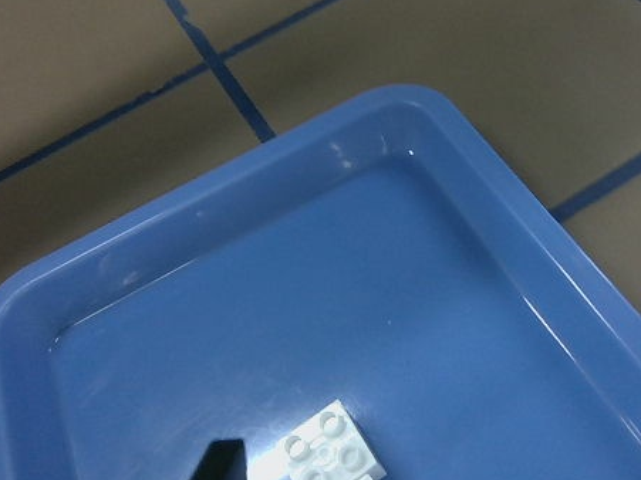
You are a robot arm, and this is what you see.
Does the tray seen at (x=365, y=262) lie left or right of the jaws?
left
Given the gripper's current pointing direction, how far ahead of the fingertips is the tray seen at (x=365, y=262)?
18 cm
